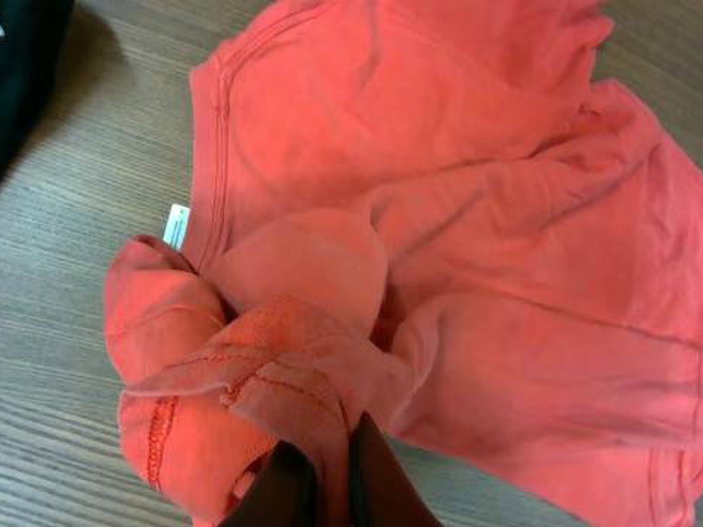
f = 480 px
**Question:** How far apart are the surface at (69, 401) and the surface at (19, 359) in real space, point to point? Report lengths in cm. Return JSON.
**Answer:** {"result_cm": 3.9}

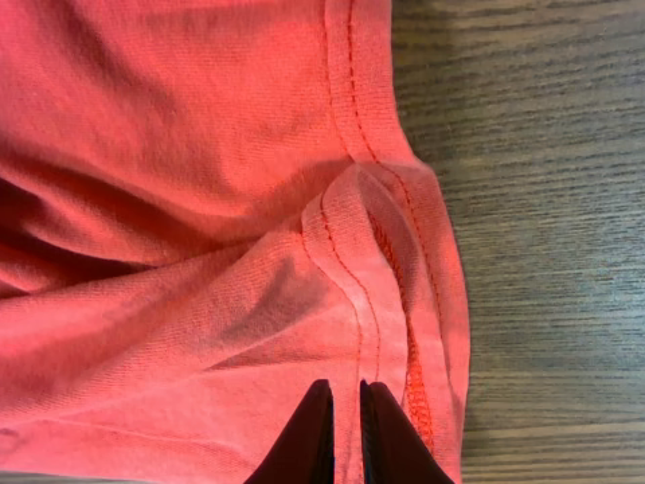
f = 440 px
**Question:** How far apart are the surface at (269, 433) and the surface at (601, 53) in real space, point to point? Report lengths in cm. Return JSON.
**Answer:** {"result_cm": 15.1}

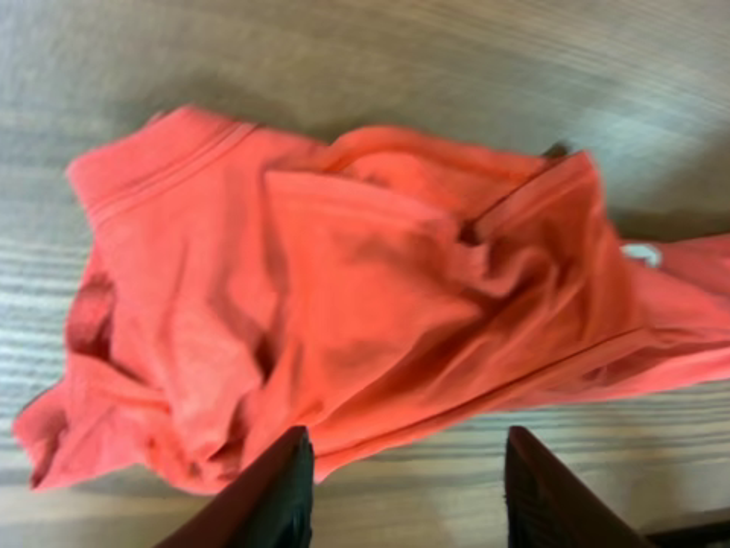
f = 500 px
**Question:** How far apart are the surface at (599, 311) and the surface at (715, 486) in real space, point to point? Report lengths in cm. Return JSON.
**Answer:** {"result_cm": 32.0}

